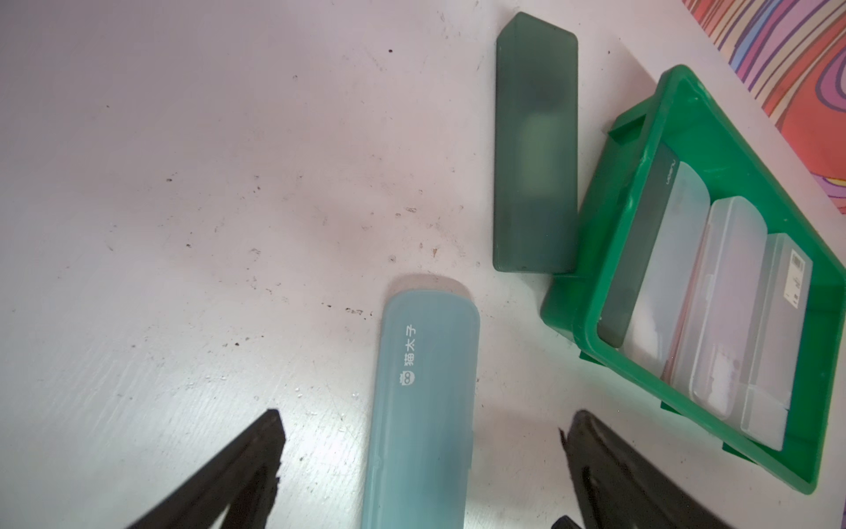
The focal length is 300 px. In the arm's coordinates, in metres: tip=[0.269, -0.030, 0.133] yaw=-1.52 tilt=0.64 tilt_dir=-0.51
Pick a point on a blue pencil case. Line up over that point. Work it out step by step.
Blue pencil case: pixel (425, 411)
Going straight down, the gripper lands at: (360, 347)
Offset right in the image ≈ 0.042 m
Offset up in the image ≈ -0.041 m
Image right, in the arm's axes = (cos(yaw), sin(yaw)) = (cos(-1.52), sin(-1.52)) = (0.051, -0.999)
Image up, in the arm's axes = (-sin(yaw), cos(yaw)) = (0.999, 0.051)
Move = offset right · image right + offset up · image up = 0.042 · (0.051, -0.999) + (-0.041) · (0.999, 0.051) = (-0.039, -0.044) m
New position = tip + move = (0.269, -0.030) + (-0.039, -0.044) = (0.230, -0.074) m
Length of the move = √((-0.039)² + (-0.044)²) = 0.059 m
Lined up before moving (within 0.02 m)? 0.059 ≥ 0.02, so no
